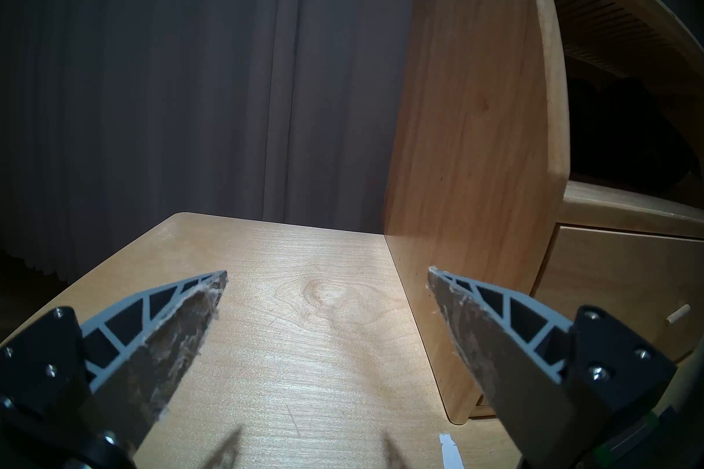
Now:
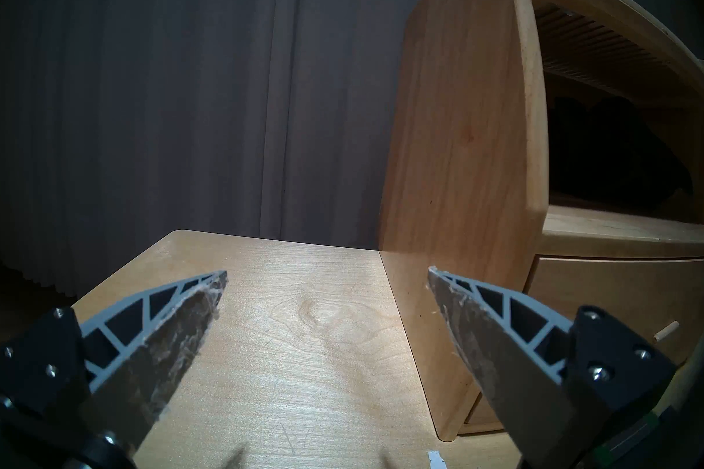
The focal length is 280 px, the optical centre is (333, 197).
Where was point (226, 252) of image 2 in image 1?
[230, 234]
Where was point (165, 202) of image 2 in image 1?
[167, 188]
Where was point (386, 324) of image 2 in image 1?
[393, 305]
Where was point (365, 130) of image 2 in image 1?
[370, 116]
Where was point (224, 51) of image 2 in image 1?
[228, 34]
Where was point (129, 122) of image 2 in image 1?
[131, 107]
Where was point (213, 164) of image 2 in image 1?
[215, 149]
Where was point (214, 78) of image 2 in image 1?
[217, 62]
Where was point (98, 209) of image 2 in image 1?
[101, 195]
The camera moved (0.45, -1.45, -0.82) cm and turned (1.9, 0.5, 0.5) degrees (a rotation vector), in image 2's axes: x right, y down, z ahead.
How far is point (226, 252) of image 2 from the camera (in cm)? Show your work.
Same point in image 1: (230, 234)
Lens distortion: small
Without the rotation = (230, 234) rotated by (-1.9, -0.5, -0.5) degrees = (227, 245)
Disparity in y = 245 − 252 = -7 px, too small to triangulate
Depth ≈ 43.9 cm
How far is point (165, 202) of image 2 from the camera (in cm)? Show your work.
Same point in image 1: (167, 188)
Lens distortion: too large to triangulate
Depth ≈ 100.8 cm
